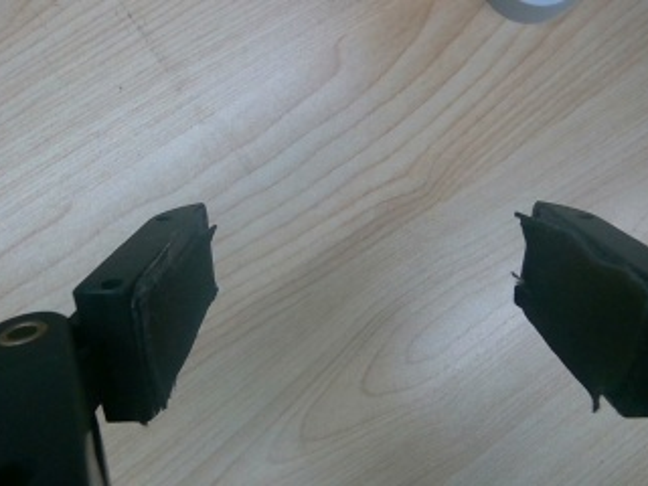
farther of the spot at pixel 252,312 and the spot at pixel 47,351	spot at pixel 252,312
the spot at pixel 15,312 camera distance (mm)	178
d(the spot at pixel 252,312, the spot at pixel 568,446) (mm)	138
the spot at pixel 568,446 range from camera (mm)	172
the spot at pixel 590,65 z-depth (mm)	194
the spot at pixel 312,148 distance from viewpoint (mm)	188
